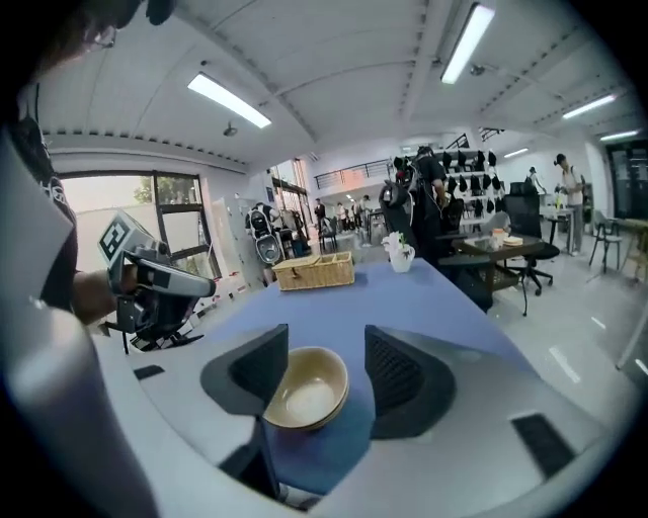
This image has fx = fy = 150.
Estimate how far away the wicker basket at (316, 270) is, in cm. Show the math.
Actual size ≈ 31.0 cm
Opposite edges: (276, 276), (354, 267)
Size in the image = √((354 − 276)² + (276 − 267)²) = 79 px
Distance = focal length × actual size / size in the image = 150 × 31.0 / 79 = 58.9 cm
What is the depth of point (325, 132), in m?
2.747
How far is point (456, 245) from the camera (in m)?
0.978
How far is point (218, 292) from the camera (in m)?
2.349
